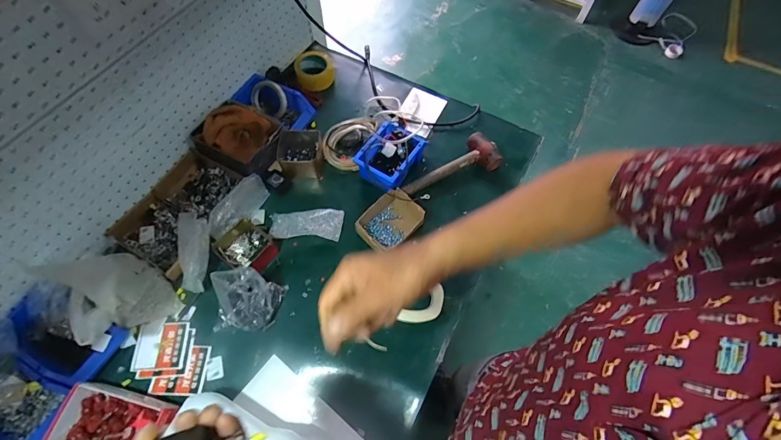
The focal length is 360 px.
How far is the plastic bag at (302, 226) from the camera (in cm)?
82.4
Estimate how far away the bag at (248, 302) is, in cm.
71.6
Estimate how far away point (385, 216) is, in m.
0.79
